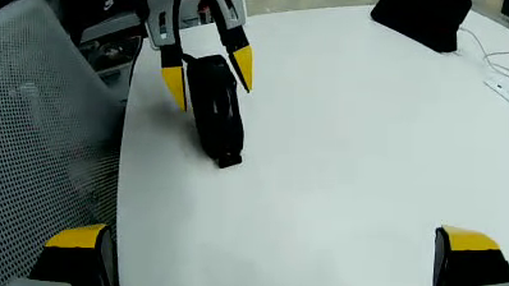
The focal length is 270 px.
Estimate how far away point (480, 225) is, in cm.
17.7
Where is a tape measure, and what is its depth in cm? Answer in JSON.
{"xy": [215, 111], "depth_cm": 24.7}
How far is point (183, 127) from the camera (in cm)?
31.4
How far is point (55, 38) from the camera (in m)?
0.243
